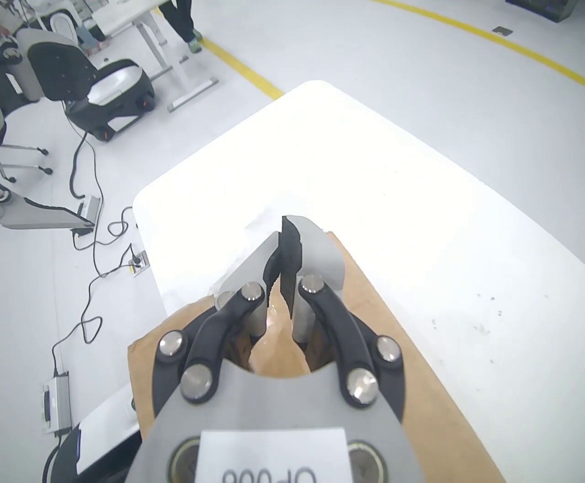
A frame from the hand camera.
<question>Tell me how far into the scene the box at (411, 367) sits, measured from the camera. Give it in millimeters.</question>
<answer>Looks like 153 millimeters.</answer>
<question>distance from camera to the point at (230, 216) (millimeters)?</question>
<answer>452 millimeters or so.</answer>
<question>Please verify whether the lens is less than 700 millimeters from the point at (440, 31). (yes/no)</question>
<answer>no</answer>
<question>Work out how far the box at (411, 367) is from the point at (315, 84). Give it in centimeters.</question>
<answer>I'd say 62.7 centimeters.</answer>
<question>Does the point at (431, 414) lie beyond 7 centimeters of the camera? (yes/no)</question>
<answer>yes</answer>
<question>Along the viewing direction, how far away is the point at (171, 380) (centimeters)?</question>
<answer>The point at (171, 380) sits about 6.1 centimeters away.</answer>
